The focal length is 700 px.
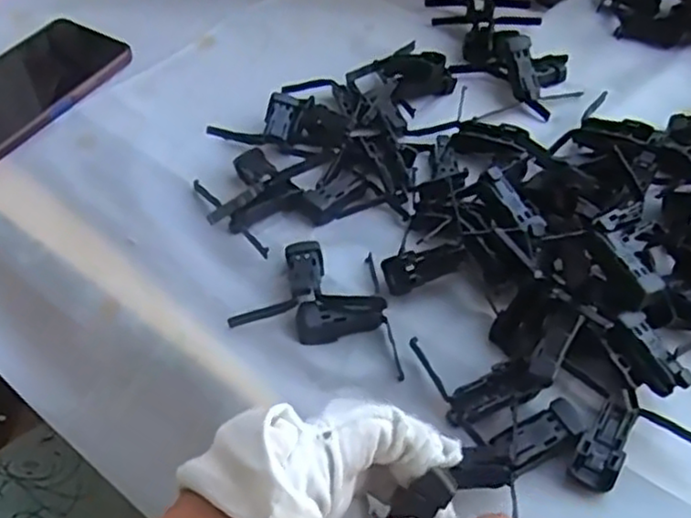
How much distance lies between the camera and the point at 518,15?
21.69 inches

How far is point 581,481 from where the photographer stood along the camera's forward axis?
1.073 ft

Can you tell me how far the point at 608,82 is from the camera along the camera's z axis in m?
0.516

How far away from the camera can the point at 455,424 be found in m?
0.346

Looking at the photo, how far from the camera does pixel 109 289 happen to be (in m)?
0.396

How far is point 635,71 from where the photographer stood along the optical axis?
1.722 ft

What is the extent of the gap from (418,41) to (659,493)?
36.5 centimetres

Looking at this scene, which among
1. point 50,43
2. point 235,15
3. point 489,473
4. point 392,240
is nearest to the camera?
point 489,473

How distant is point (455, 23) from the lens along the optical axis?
55.6 centimetres

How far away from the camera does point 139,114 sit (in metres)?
0.485

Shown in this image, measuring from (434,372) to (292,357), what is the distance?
75mm

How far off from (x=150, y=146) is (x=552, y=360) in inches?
11.34

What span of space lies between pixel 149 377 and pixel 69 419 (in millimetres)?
47

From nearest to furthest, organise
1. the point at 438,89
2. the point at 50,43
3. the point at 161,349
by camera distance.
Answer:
1. the point at 161,349
2. the point at 438,89
3. the point at 50,43

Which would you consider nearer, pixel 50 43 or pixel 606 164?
pixel 606 164

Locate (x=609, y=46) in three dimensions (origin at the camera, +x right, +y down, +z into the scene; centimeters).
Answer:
(20.4, -16.5, 54.6)

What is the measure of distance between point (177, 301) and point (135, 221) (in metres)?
0.069

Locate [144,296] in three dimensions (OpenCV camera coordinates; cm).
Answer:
(-11.1, 2.1, 38.9)

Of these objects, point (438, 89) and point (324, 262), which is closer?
point (324, 262)

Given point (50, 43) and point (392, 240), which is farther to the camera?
point (50, 43)

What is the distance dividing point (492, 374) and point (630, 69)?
0.302 meters

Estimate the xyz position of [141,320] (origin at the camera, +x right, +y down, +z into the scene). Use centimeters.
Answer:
(-11.0, 3.3, 38.1)

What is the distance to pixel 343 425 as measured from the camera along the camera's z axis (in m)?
0.236
